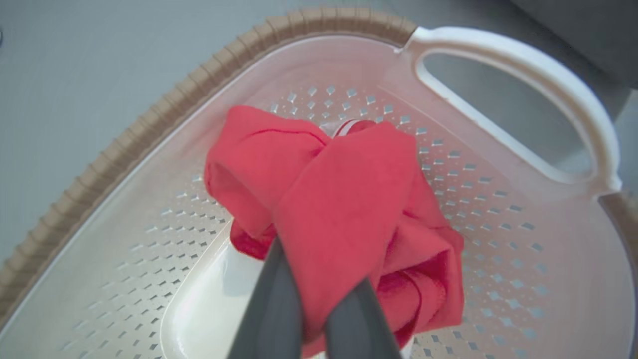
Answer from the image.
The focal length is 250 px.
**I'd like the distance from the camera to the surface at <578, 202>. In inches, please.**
about 4.4 inches

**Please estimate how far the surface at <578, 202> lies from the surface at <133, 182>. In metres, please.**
about 0.217 metres

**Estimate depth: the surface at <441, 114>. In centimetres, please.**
about 13.3 centimetres

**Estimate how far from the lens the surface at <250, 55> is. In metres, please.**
about 0.119 metres

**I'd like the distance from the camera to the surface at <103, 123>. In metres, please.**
about 0.263 metres

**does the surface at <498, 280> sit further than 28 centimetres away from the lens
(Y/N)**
N

